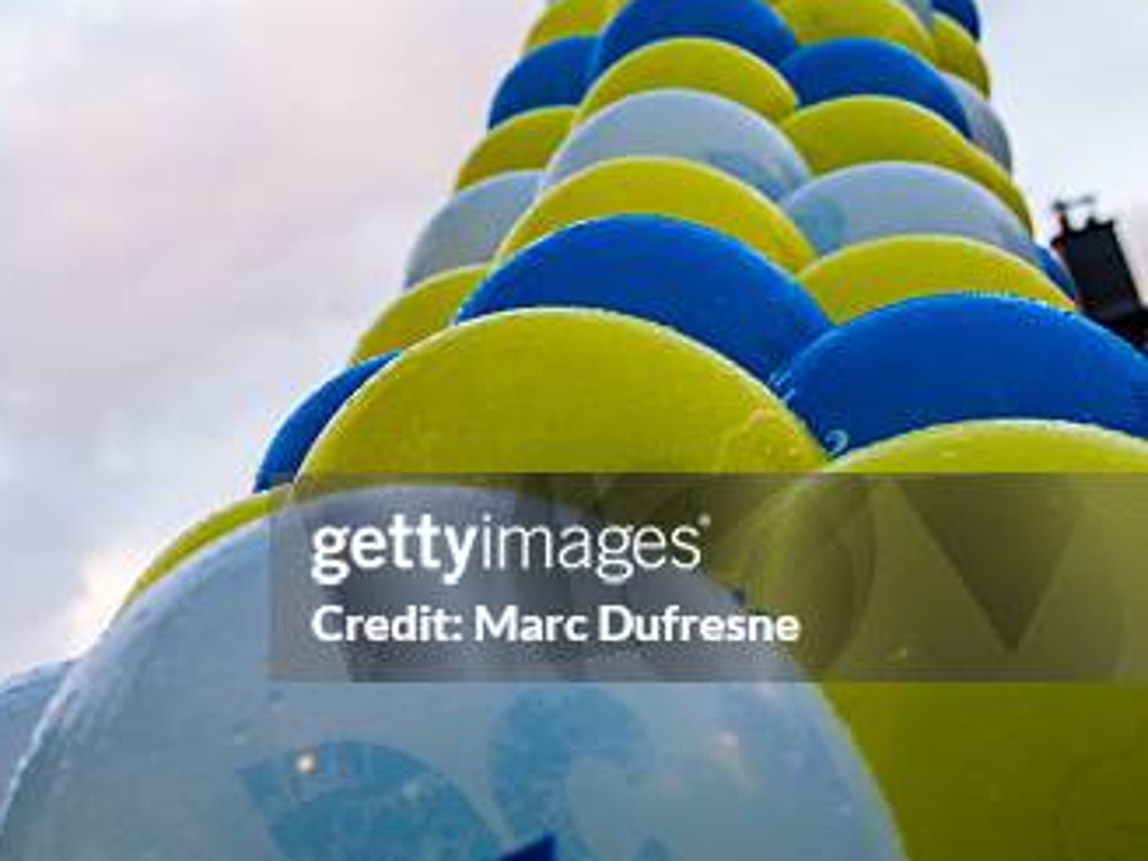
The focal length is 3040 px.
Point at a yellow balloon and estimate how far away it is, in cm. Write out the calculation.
Location: (561, 404)
Opposite edges: (337, 414), (778, 404)
Apparent size = √((778 − 337)² + (414 − 404)²) = 441 px
True size ≈ 19.9 cm
Distance = focal length × true size ÷ apparent size = 3040 × 19.9 ÷ 441 = 137.2 cm
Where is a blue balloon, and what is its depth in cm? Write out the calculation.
Location: (663, 285)
Opposite edges: (505, 260), (827, 320)
Apparent size = √((827 − 505)² + (320 − 260)²) = 328 px
True size ≈ 18.8 cm
Distance = focal length × true size ÷ apparent size = 3040 × 18.8 ÷ 328 = 174.2 cm
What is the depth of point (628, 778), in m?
1.111
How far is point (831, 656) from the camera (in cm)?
122.3
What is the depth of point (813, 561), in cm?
126.1
